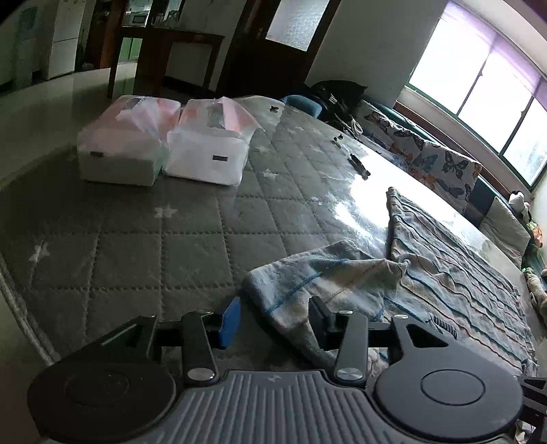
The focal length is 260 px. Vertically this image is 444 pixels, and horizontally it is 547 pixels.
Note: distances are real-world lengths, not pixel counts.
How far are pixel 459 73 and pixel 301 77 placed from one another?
1.827 metres

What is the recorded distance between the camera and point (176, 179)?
25.7 cm

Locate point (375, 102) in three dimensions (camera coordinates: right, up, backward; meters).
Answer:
(0.810, 1.115, -1.760)

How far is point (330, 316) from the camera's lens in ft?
0.351

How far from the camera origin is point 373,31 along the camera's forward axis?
58.09 inches

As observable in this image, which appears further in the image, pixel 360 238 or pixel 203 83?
pixel 203 83

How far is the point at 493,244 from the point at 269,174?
2.307 feet

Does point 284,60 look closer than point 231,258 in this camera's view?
No

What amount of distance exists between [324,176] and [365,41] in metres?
2.069

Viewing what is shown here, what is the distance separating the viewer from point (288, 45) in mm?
1989

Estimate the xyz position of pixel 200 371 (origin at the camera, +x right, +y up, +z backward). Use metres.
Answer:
(-0.022, -0.037, -0.062)

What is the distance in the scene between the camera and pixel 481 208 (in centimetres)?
165.7

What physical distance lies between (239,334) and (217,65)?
2.913 meters

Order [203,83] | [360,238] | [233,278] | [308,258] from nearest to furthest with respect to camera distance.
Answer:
[233,278] → [308,258] → [360,238] → [203,83]

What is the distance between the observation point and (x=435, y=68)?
1.906 meters

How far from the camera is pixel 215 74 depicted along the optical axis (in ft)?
7.573

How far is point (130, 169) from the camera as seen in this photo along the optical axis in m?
0.216

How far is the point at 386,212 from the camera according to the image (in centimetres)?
37.7

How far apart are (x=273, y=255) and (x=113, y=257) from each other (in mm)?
139

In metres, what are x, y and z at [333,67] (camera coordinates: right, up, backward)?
(0.490, 1.501, -1.813)

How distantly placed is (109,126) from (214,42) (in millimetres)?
2712

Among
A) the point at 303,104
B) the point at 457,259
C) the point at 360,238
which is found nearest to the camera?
the point at 360,238

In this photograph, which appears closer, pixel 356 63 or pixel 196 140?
pixel 196 140
